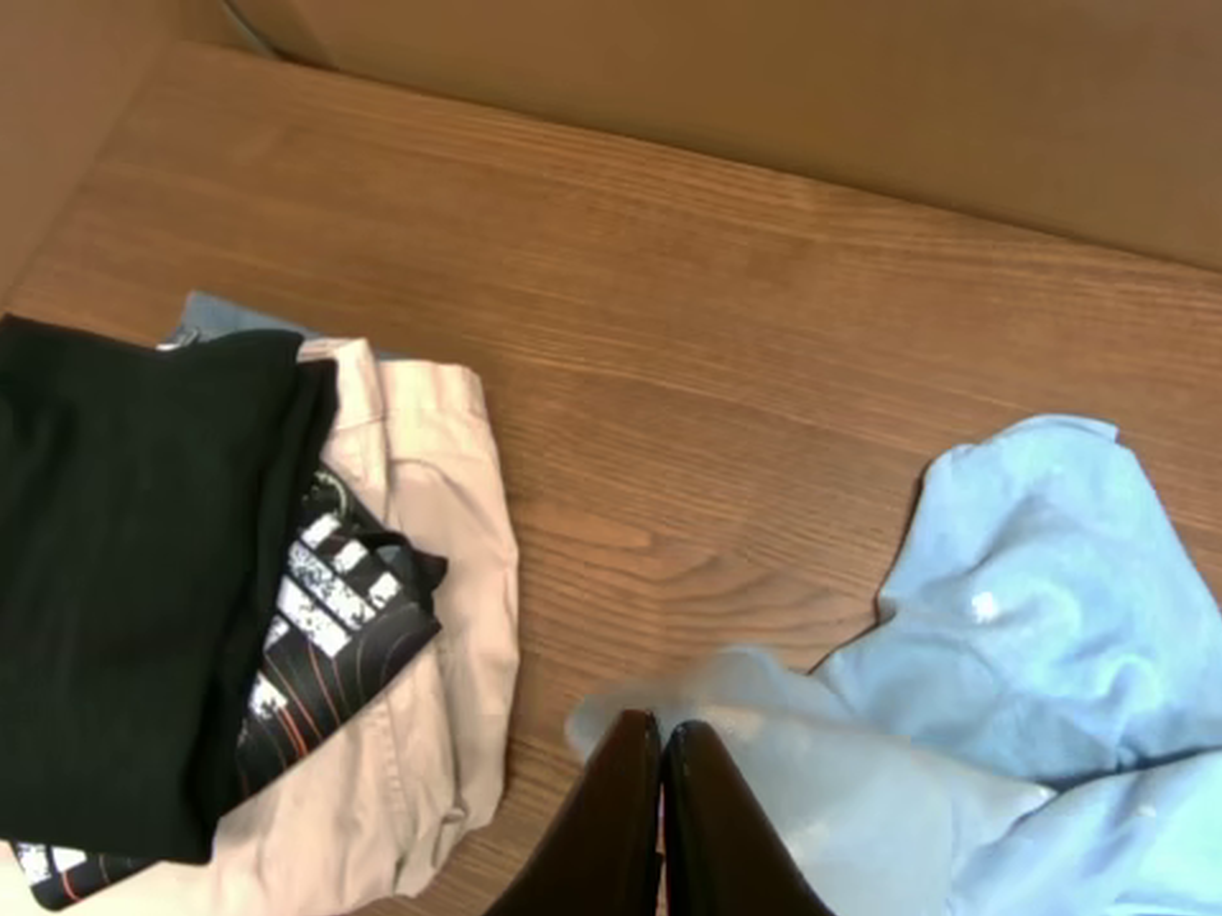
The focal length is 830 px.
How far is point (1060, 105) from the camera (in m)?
0.423
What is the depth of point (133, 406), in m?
0.375
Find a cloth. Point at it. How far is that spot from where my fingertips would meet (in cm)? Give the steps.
Where the fingertips would meet: at (659, 755), depth ≈ 9.5 cm
Cloth: at (62, 621), depth ≈ 32.3 cm
Ahead = object depth − fingertip depth = 32.3 − 9.5 = 22.8 cm
Right of the fingertips ≈ -23.8 cm
Down from the fingertips ≈ 2.9 cm
Straight-line distance = √(ahead² + right² + down²) = √(22.8² + (-23.8)² + 2.9²) = 33.1 cm
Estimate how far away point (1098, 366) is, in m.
0.480
